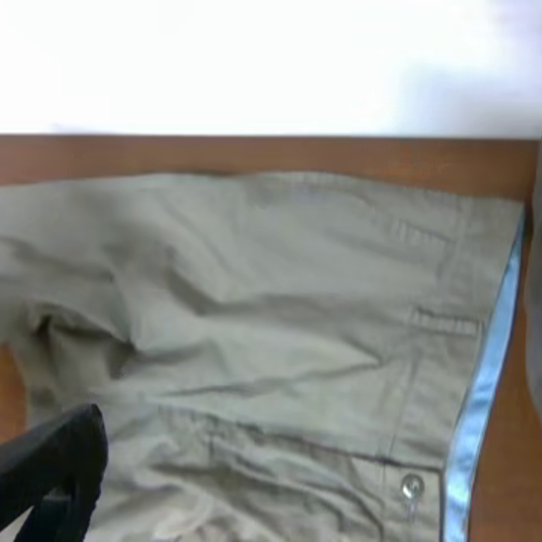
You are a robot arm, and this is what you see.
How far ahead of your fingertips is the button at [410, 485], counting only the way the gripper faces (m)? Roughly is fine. 0.17 m
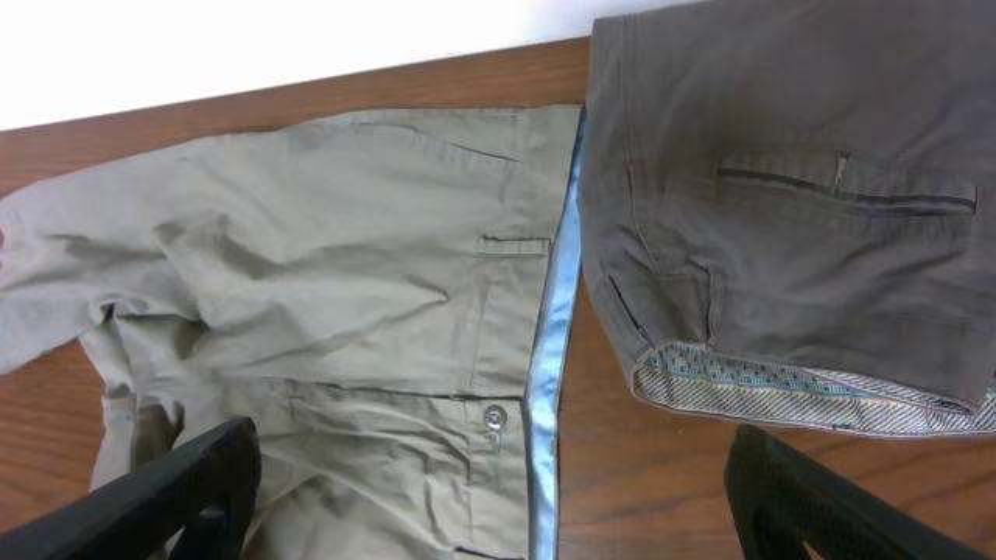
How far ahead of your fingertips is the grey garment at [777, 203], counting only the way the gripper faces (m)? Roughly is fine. 0.20 m
